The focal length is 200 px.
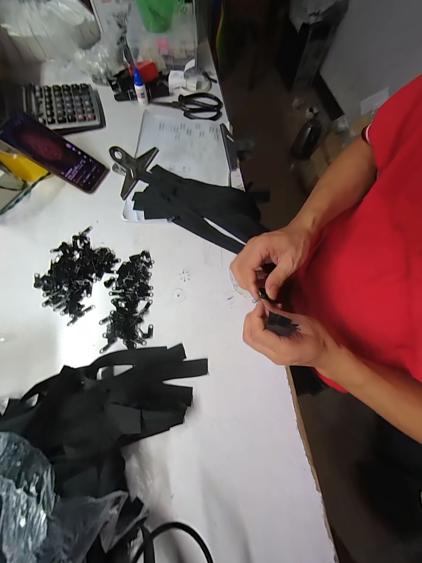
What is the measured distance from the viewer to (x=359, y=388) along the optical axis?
0.278 meters

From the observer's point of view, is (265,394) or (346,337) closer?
(265,394)

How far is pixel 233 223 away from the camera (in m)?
0.393

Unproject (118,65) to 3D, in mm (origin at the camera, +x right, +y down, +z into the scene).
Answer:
(-259, -611, 536)

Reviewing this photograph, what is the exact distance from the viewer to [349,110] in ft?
4.614

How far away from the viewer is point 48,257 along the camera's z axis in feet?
1.246

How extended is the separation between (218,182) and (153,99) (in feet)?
1.036

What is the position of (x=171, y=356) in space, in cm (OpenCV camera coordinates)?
(-6.2, 11.4, 33.3)

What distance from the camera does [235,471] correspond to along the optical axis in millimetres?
303

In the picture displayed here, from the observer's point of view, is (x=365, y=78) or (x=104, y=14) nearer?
(x=104, y=14)

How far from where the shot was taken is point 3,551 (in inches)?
7.85

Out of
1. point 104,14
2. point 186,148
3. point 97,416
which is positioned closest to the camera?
point 97,416

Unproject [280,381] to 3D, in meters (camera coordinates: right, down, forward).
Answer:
(0.109, 0.152, 0.330)

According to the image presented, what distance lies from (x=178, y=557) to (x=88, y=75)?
959 mm

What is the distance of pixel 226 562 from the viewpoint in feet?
0.894

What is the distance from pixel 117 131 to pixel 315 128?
1.405 metres

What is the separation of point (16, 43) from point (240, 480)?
1.033 metres

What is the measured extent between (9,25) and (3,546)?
36.44 inches

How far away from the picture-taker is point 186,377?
329mm

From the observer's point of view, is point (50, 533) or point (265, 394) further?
point (265, 394)

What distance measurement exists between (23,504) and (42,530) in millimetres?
29

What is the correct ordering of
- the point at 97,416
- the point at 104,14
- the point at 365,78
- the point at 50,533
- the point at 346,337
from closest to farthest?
the point at 50,533 → the point at 97,416 → the point at 346,337 → the point at 104,14 → the point at 365,78

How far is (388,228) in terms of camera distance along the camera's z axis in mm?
279
